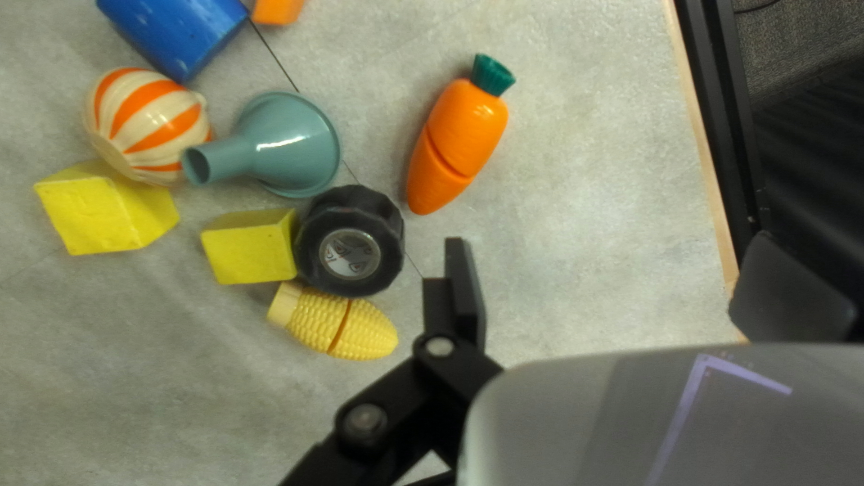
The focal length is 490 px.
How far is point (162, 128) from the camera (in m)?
0.195
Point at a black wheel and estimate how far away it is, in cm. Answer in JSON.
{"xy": [348, 241], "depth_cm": 24.4}
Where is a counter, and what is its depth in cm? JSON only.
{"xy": [577, 179], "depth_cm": 26.1}
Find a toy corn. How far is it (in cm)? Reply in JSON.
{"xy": [334, 322], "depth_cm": 26.7}
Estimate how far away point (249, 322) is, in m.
0.306
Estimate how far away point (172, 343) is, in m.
0.314
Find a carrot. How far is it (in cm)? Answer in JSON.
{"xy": [461, 136], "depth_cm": 21.4}
